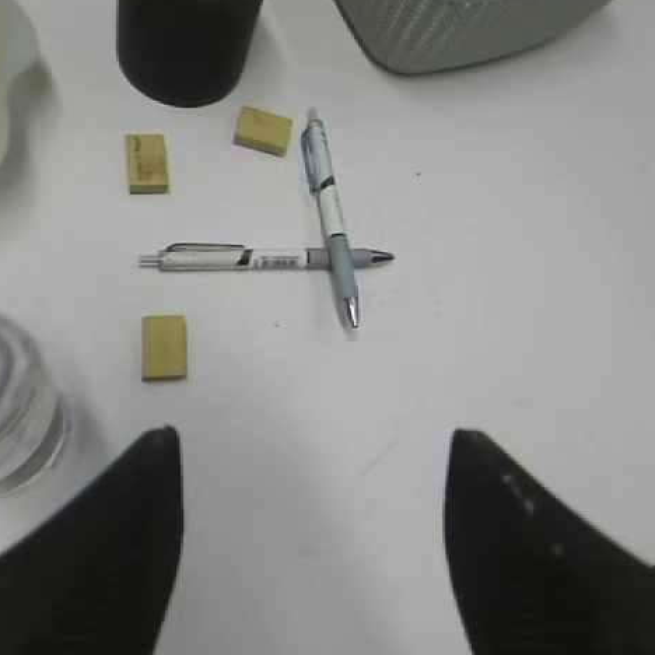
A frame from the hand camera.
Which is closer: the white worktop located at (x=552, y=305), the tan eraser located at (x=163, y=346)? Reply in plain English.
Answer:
The nearer to the camera, of the white worktop located at (x=552, y=305) and the tan eraser located at (x=163, y=346), is the tan eraser.
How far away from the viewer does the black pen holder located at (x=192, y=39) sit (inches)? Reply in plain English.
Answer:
The depth of the black pen holder located at (x=192, y=39) is 14.2 in.
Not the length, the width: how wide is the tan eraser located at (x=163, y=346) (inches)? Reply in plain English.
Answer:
The width across the tan eraser located at (x=163, y=346) works out to 0.9 in.
